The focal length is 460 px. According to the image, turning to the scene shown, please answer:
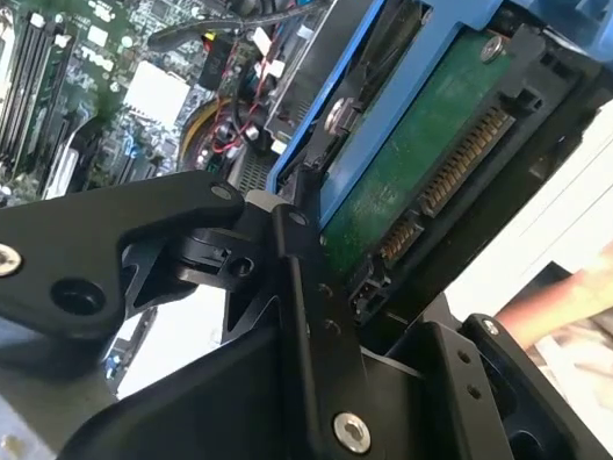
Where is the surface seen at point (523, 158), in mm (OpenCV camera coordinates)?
(42, -14, 88)

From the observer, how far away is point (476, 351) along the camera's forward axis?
0.099m

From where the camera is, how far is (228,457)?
62 millimetres

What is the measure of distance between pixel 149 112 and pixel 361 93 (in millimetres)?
301

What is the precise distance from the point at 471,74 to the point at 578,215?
451 mm

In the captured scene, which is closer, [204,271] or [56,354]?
[56,354]

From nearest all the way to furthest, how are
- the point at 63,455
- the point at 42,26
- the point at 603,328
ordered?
the point at 63,455
the point at 42,26
the point at 603,328

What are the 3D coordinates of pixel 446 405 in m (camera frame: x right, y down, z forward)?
(0.025, 0.032, 0.082)

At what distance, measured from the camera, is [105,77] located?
1.310 ft

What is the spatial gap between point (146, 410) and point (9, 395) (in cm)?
1.9

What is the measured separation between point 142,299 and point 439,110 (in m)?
0.078

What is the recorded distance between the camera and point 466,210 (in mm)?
96

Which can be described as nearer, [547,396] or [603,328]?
[547,396]

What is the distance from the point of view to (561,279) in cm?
67.6

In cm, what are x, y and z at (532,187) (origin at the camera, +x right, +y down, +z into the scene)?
(4.5, -0.8, 9.0)

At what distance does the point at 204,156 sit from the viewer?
0.421 meters

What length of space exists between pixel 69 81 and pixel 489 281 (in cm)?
47.3

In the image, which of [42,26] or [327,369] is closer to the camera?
[327,369]

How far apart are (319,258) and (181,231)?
0.098 feet

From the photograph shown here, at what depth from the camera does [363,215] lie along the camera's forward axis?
0.118m

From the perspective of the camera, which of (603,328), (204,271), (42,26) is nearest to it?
(204,271)

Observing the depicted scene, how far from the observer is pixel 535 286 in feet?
2.203

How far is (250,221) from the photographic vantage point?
112 millimetres
